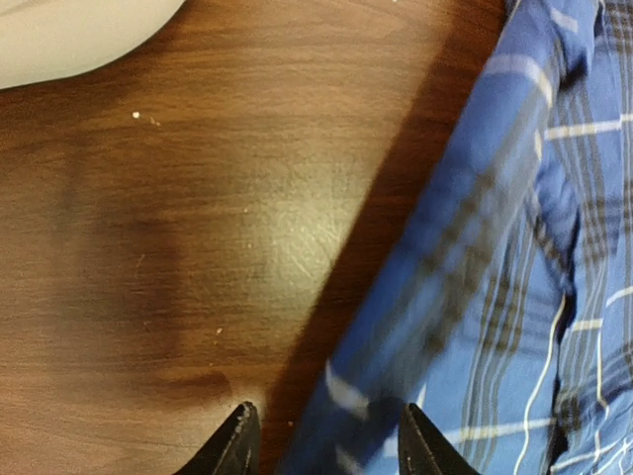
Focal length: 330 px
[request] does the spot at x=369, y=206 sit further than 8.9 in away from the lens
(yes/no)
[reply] no
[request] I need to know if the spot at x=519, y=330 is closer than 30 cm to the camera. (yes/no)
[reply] yes
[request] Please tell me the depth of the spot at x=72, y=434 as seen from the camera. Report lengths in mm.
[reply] 98
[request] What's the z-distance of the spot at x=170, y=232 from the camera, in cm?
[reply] 11.4
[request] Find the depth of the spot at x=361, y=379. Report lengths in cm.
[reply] 10.2
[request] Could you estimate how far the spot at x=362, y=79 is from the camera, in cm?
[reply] 13.7
